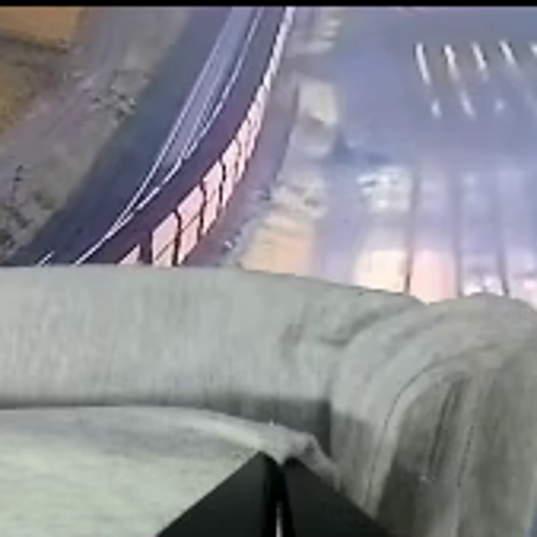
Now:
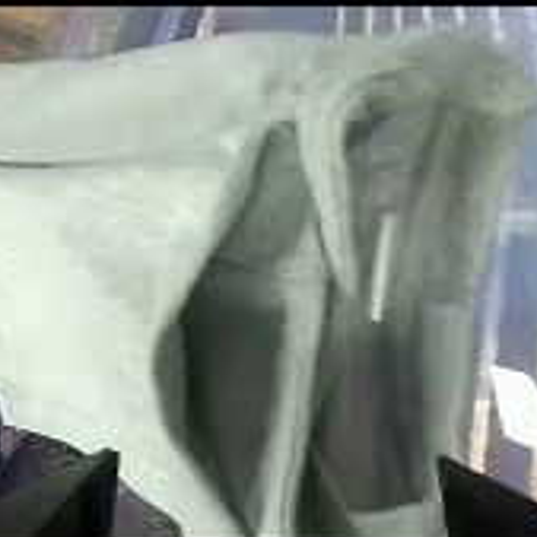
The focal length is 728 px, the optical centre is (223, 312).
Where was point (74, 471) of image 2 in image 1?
on the gripper
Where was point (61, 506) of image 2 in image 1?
on the gripper
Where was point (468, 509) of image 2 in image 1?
on the gripper
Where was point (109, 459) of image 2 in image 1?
on the gripper
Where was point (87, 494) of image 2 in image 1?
on the gripper
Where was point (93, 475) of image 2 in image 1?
on the gripper
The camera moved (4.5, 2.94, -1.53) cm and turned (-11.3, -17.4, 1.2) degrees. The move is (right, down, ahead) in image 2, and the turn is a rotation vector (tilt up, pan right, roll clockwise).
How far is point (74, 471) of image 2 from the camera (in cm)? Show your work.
In image 1: it moves with the camera, so can't triangulate
Depth: about 17.5 cm
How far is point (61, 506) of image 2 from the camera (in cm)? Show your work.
In image 1: it moves with the camera, so can't triangulate
Depth: about 15.4 cm
